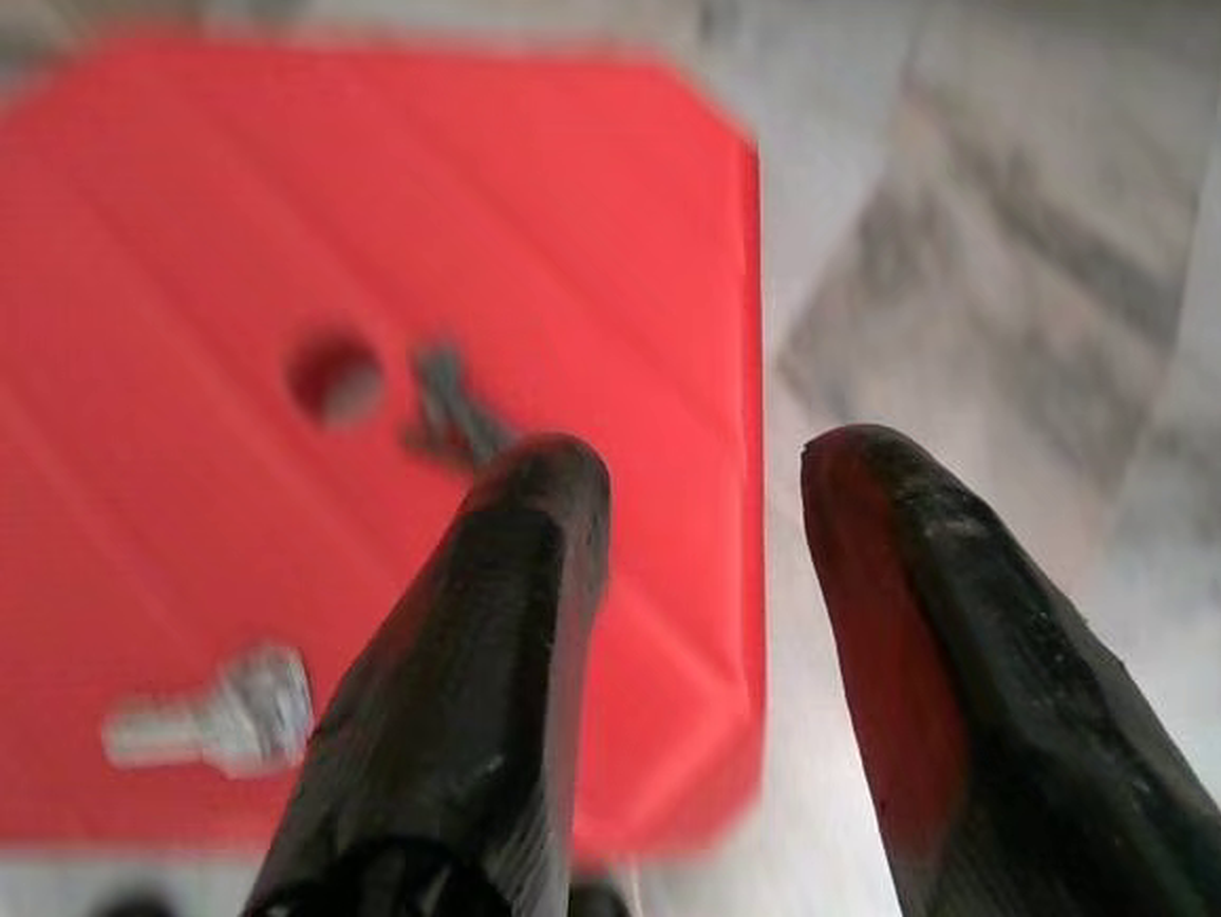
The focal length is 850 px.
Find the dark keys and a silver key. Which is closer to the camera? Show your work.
Dark keys: pixel (446, 400), depth ≈ 26.2 cm
Silver key: pixel (214, 715), depth ≈ 22.3 cm
Depths: 22.3 < 26.2
Closer: silver key
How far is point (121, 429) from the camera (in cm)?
25.5
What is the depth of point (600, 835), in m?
0.225
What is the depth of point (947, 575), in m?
0.066
